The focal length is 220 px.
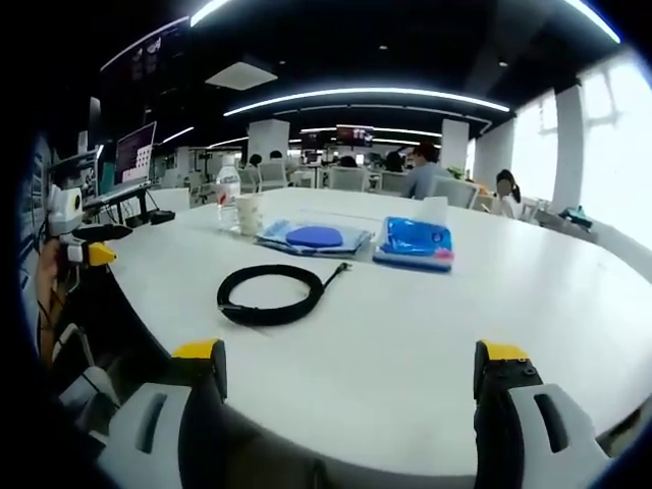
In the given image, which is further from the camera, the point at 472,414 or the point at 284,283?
the point at 284,283

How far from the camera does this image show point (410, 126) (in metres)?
5.198

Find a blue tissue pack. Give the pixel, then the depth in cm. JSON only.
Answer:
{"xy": [416, 241], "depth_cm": 34.1}

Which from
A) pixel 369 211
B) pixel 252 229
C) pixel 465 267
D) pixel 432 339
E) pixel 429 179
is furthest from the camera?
pixel 429 179

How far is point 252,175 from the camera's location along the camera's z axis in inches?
130.10

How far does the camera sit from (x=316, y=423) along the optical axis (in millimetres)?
108

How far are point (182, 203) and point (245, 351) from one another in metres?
2.357

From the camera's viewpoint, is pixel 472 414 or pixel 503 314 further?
pixel 503 314

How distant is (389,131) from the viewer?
17.529 feet

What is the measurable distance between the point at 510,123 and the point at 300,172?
4.796 meters

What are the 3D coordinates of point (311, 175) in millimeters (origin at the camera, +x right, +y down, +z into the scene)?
(-666, -1431, 3997)

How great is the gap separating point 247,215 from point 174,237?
0.727ft

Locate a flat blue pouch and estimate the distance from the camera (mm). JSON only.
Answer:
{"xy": [312, 235], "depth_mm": 410}

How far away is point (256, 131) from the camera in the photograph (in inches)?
194.79

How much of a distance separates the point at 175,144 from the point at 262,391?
6.647m

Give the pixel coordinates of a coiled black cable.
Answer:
(269,293)

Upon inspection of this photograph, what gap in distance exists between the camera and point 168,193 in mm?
1651

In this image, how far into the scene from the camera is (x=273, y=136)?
5122 millimetres

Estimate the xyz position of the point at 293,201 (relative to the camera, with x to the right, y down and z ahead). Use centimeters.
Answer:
(-21.7, -20.3, 87.8)

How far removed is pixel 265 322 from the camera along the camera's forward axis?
0.650 feet
